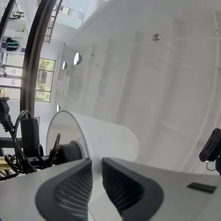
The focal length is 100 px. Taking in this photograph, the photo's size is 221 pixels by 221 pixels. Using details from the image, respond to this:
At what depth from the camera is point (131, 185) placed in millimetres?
67

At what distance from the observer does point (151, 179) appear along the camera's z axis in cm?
6.4

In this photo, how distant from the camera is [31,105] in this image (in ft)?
1.393

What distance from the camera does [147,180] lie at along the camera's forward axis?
0.210 ft

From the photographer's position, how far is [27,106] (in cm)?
40.3

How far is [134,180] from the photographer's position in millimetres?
65

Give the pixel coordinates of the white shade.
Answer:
[101,134]

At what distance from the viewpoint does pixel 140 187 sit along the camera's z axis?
59 millimetres
